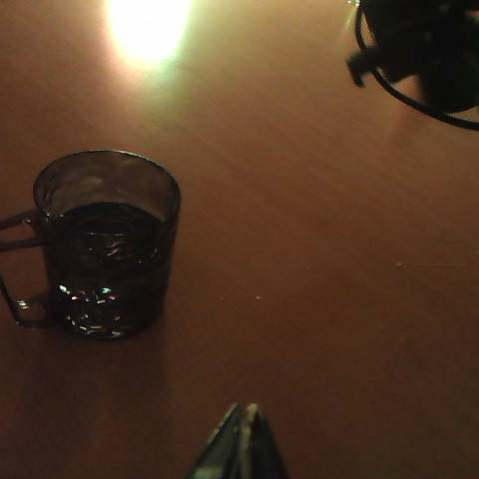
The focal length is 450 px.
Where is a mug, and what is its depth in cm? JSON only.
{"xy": [103, 220], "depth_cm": 28.5}
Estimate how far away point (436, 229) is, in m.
0.478
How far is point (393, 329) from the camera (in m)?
0.360
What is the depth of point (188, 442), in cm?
25.7
